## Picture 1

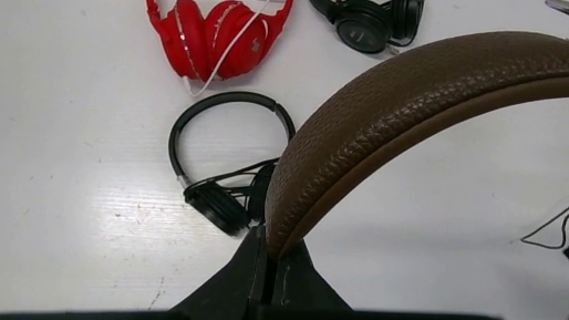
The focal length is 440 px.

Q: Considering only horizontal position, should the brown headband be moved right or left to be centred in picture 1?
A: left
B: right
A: A
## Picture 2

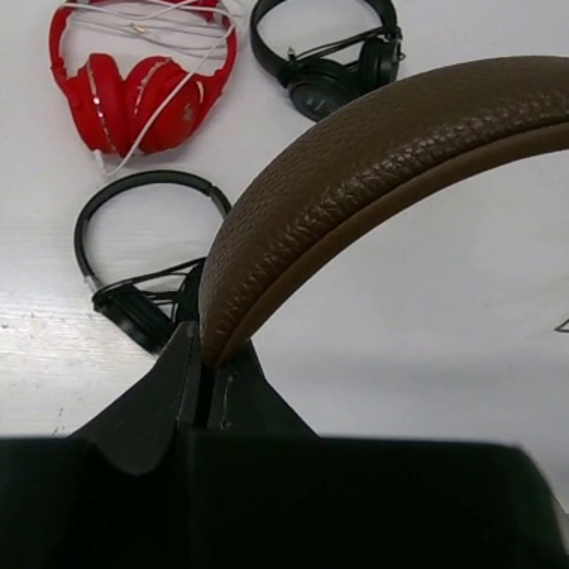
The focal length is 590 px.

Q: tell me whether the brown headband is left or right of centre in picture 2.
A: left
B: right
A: B
